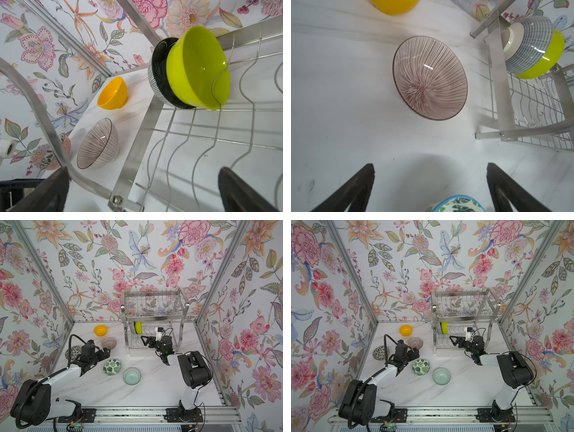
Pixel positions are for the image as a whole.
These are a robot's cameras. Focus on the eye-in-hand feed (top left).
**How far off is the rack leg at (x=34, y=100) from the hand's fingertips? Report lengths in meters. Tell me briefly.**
Around 0.141m, I'd say.

